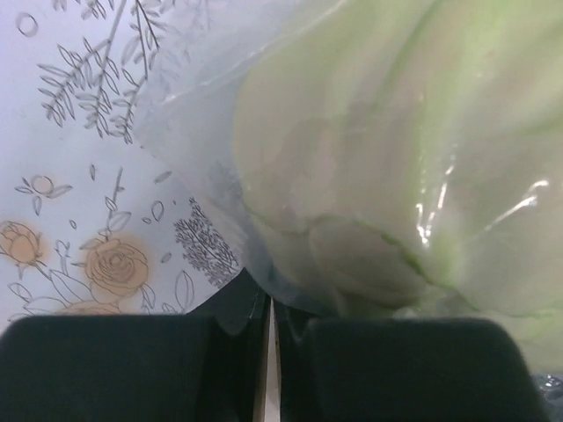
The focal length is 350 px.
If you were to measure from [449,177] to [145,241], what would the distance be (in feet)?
0.41

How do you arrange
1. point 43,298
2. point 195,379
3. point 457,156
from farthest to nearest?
point 43,298 > point 457,156 > point 195,379

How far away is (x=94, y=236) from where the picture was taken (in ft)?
0.47

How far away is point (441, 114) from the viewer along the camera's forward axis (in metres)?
0.13

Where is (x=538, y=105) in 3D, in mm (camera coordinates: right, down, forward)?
(98, -40, 127)

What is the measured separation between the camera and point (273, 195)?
13.5 cm

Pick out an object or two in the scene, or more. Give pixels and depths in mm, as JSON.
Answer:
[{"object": "cabbage", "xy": [396, 149], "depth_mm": 133}]

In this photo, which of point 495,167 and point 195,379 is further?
point 495,167

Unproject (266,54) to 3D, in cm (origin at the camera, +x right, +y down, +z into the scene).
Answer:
(-0.3, -5.4, 11.6)

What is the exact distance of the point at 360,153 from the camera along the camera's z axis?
0.14 meters

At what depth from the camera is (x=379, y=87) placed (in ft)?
0.41

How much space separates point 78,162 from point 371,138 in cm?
11.2

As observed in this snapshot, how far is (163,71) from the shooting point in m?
0.12

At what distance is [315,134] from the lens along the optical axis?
5.07 inches

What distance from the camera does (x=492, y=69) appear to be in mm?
126

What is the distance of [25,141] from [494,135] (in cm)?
17.5

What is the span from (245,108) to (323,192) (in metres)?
0.04

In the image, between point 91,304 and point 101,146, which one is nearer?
point 101,146
